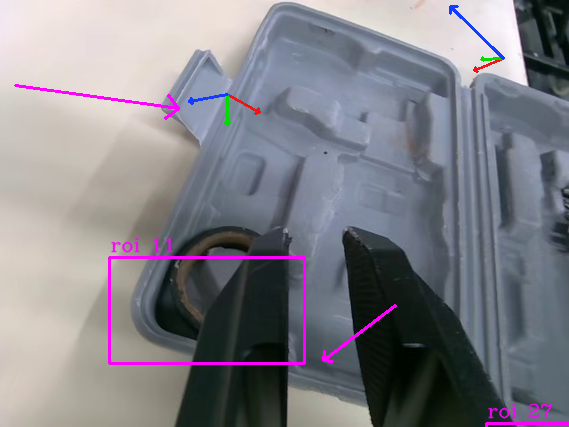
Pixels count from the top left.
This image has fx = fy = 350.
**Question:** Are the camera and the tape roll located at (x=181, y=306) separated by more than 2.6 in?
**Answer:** Yes

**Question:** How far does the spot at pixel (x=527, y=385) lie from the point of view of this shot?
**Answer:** 5.5 in

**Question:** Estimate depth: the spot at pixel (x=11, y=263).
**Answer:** 4.9 in

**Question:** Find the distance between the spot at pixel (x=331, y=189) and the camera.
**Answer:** 6.1 in

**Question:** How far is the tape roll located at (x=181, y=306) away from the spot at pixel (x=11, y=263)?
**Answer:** 2.6 in

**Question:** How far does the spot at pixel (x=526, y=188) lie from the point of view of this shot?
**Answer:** 7.3 in

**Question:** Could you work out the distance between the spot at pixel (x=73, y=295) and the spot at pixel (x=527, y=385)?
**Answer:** 7.1 in

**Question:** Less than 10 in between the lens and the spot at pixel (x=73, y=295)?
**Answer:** Yes

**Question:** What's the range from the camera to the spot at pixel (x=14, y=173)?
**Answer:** 5.6 in

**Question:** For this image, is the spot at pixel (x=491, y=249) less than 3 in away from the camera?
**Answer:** No

